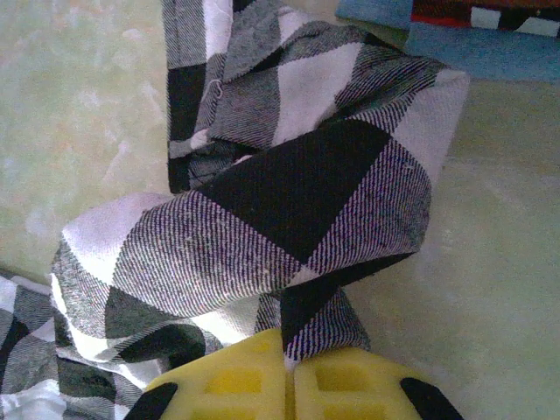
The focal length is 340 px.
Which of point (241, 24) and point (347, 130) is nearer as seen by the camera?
point (347, 130)

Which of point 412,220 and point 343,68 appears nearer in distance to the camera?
point 412,220

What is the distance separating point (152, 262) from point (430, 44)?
129mm

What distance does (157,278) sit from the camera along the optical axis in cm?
7.8

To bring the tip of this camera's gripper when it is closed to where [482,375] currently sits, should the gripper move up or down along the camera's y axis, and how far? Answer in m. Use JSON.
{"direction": "down", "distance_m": 0.032}

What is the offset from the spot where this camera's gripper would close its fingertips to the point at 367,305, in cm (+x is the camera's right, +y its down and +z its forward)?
(3.7, 0.7, 6.1)

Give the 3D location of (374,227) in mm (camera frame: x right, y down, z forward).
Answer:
(21, 4, 78)

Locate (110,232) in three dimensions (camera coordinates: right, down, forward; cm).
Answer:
(-4.2, 0.5, 8.3)

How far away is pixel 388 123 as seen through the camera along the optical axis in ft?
0.266

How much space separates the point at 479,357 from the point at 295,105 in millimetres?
128

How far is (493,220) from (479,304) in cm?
3.5

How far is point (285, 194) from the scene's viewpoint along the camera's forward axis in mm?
75

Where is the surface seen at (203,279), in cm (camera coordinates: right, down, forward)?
(-1.8, 1.5, 7.6)

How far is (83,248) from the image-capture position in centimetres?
8.4

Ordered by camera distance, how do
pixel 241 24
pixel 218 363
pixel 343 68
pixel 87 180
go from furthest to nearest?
pixel 87 180 > pixel 241 24 > pixel 343 68 > pixel 218 363

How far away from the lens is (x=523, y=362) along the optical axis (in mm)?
135

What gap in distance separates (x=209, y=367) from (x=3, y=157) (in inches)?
9.59

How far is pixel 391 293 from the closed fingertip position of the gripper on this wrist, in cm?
7.4

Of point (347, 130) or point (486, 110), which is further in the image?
point (486, 110)

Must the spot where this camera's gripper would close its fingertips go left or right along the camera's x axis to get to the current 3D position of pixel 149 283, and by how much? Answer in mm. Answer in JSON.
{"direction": "left", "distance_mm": 33}

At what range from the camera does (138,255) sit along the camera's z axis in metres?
0.079

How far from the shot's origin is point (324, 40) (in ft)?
0.426

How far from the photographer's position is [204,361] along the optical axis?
7.1 centimetres

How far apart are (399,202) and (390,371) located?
37 mm

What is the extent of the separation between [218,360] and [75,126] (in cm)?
19.4

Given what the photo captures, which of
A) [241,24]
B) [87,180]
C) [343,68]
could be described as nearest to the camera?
[343,68]

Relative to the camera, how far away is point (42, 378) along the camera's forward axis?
20.1cm
